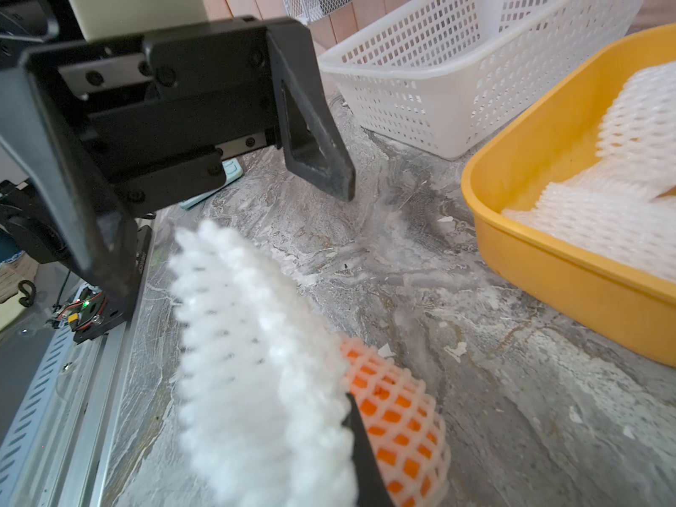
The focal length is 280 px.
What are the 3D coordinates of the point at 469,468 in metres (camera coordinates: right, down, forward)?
(0.066, 0.101, 0.144)

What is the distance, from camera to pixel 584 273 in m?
0.135

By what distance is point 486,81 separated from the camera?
249 millimetres

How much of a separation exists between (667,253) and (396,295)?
15.0 centimetres

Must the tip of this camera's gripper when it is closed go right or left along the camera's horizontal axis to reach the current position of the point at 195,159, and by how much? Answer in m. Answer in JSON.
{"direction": "left", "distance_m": 0.068}

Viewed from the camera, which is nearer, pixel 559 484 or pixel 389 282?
pixel 559 484

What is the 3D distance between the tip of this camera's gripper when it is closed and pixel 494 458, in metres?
0.103

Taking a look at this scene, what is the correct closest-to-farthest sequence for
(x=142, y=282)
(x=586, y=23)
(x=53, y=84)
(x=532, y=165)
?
(x=53, y=84) < (x=532, y=165) < (x=586, y=23) < (x=142, y=282)

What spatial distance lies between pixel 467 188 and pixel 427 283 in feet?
0.247

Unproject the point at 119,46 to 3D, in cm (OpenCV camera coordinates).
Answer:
(-8.3, -7.3, 10.6)

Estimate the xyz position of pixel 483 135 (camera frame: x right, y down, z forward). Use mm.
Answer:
(155, -118, 303)

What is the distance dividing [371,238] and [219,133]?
0.173m

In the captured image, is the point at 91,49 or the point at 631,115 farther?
the point at 631,115

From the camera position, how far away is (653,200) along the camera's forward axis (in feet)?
0.534

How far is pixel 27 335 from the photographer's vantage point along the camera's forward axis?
1.282ft

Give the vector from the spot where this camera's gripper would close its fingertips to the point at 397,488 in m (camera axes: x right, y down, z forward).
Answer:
(0.018, 0.019, -0.006)

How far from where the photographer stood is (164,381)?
252 mm

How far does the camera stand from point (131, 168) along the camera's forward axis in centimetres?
12.3

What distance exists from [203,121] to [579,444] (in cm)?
22.7

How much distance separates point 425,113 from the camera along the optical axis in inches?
10.95

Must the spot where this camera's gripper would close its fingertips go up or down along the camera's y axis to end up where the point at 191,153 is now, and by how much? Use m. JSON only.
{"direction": "up", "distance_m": 0.094}

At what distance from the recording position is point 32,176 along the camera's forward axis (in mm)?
82

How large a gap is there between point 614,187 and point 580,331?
92mm

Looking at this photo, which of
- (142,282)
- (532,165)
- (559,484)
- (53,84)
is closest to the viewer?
(53,84)

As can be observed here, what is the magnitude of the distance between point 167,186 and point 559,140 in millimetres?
296

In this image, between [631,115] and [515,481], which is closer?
[515,481]

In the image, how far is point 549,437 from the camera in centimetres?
14.2
